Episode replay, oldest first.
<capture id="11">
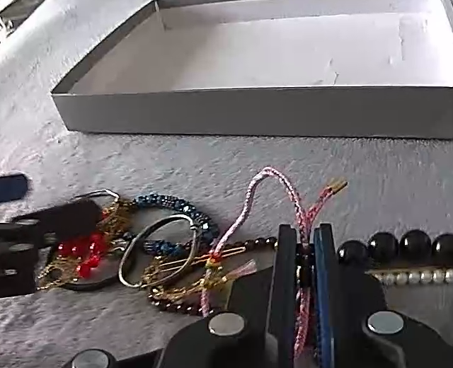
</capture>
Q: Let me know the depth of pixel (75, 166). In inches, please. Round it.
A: 12 inches
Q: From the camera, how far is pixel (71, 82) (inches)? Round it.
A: 13 inches
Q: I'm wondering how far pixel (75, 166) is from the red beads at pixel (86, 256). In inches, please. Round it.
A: 4 inches
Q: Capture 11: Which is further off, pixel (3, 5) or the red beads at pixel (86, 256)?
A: Pixel (3, 5)
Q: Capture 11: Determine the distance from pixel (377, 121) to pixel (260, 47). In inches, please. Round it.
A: 6 inches
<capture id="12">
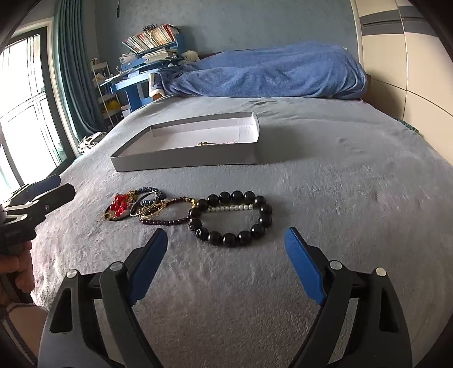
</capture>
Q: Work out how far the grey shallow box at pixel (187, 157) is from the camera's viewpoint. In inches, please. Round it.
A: 11 inches
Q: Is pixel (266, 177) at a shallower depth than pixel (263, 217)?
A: No
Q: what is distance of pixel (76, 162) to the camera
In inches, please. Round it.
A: 15 inches
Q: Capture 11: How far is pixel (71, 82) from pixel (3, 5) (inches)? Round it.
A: 63 inches
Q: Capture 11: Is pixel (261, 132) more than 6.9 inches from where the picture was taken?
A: Yes
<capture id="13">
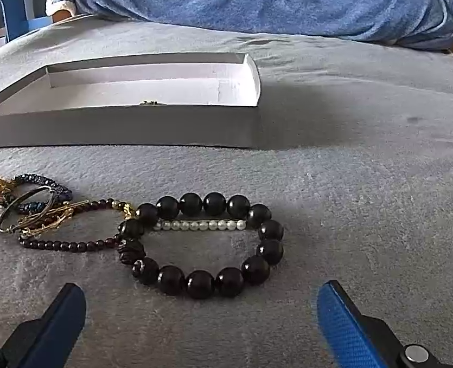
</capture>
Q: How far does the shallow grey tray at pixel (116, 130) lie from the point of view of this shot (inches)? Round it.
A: 10 inches
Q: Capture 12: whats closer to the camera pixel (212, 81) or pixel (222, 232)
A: Pixel (222, 232)
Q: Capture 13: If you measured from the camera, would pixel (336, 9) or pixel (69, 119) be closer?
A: Pixel (69, 119)
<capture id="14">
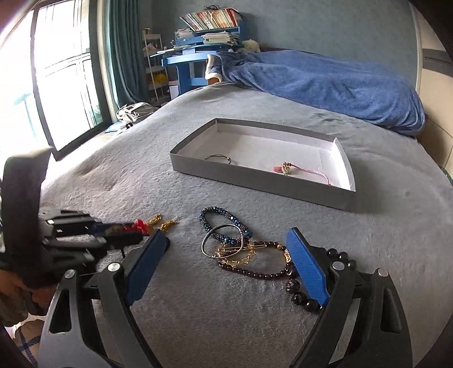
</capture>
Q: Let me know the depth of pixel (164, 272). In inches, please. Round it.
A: 6 inches
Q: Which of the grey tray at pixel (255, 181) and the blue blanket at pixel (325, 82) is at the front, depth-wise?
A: The grey tray
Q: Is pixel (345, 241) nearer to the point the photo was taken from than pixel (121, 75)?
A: Yes
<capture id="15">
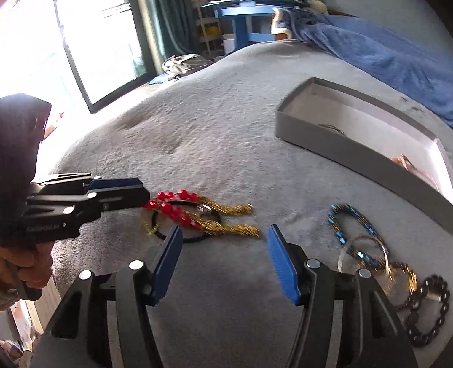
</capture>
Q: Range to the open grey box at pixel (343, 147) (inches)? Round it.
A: 6 inches
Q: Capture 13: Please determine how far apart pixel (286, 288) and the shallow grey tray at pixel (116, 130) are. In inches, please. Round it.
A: 7 inches
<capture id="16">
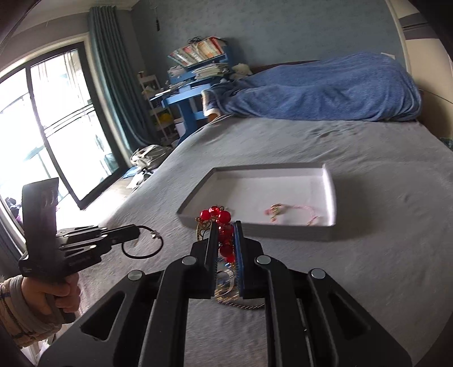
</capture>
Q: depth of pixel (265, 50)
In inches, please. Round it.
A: 50 inches
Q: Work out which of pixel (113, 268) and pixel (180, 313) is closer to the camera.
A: Pixel (180, 313)
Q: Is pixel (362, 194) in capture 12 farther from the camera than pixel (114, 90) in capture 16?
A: No
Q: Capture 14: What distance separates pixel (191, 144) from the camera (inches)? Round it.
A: 13 inches
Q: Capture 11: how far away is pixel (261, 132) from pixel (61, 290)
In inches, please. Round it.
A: 6 inches
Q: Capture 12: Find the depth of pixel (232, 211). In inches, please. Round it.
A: 8 inches
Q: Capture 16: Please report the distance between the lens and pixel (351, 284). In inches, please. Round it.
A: 6 inches
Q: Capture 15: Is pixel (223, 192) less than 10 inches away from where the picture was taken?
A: Yes
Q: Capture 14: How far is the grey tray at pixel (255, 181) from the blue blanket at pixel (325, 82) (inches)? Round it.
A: 34 inches
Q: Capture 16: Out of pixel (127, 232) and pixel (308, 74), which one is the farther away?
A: Pixel (308, 74)
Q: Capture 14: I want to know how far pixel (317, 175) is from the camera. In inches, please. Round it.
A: 11 inches
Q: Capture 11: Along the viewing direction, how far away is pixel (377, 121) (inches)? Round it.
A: 9 inches
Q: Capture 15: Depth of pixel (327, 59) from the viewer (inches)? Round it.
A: 21 inches
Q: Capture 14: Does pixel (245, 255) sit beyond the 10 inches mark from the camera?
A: No
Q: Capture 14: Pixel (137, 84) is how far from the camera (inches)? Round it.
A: 63 inches
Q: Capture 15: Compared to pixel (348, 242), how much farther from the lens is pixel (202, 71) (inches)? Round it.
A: 11 inches
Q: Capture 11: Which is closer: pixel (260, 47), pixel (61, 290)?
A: Pixel (61, 290)
